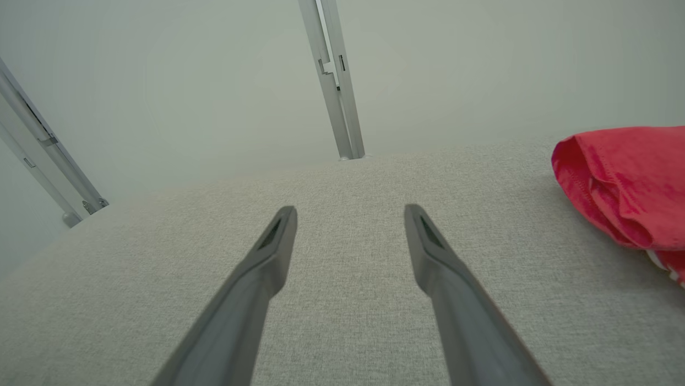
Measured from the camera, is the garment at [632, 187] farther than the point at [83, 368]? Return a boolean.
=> false
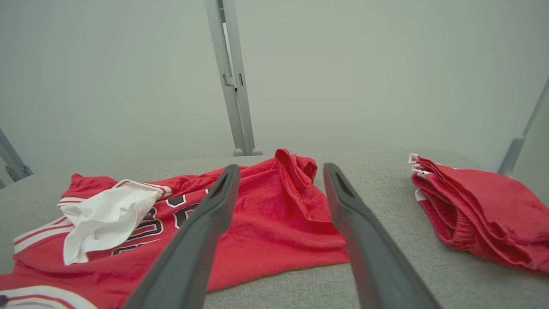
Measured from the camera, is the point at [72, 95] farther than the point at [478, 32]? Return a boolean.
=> true
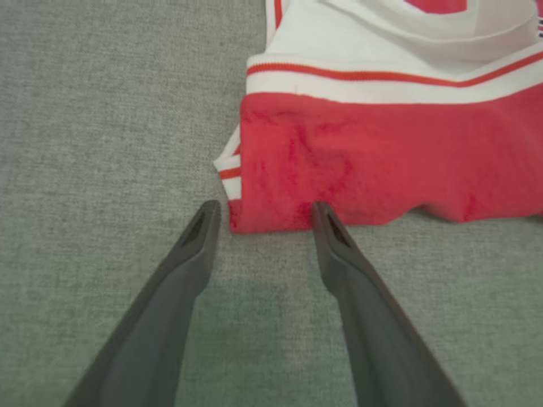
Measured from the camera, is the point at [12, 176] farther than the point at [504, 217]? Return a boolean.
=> false
